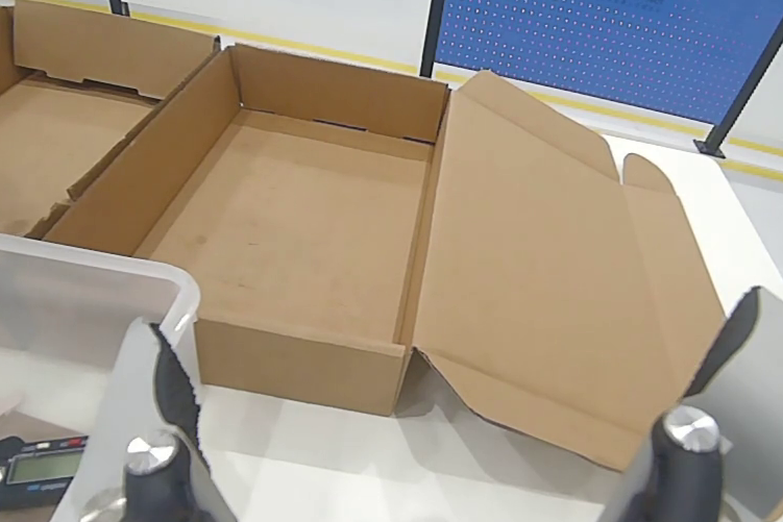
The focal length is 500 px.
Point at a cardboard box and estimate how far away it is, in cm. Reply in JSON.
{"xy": [350, 219], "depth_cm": 41.8}
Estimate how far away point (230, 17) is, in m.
2.337
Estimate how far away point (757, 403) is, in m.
0.081
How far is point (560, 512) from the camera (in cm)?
28.0
